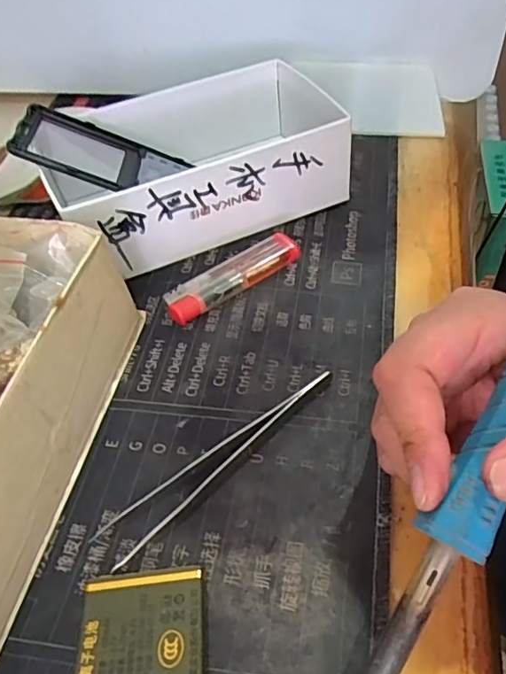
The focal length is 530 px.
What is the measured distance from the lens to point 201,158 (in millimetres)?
407

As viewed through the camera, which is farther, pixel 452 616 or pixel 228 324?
pixel 228 324

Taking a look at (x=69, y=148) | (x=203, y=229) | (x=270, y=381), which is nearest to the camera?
(x=270, y=381)

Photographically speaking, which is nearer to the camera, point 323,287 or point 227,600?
point 227,600

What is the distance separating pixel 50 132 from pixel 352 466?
28.1 centimetres

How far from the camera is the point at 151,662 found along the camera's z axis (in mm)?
176

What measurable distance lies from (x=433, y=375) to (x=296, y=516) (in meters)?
0.09

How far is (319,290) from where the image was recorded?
1.016 ft

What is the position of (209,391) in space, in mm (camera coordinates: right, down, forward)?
(-21, 28, 265)

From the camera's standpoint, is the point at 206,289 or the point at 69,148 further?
the point at 69,148

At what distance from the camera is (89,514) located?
0.741ft

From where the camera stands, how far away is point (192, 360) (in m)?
0.28

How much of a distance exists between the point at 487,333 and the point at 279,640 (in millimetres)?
133

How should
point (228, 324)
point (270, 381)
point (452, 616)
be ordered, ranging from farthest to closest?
point (228, 324) → point (270, 381) → point (452, 616)

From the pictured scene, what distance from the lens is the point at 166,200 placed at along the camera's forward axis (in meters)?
0.30

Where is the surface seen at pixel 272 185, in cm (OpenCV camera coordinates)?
(1.2, -8.9, 32.3)

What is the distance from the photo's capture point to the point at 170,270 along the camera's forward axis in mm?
329

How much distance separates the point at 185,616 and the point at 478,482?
11.3 centimetres

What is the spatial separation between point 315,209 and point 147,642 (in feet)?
0.88

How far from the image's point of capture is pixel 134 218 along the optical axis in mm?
301

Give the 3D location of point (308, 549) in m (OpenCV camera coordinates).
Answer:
(0.023, 0.086, 0.206)

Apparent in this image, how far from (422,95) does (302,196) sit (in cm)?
16.3

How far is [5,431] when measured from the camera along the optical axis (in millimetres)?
199
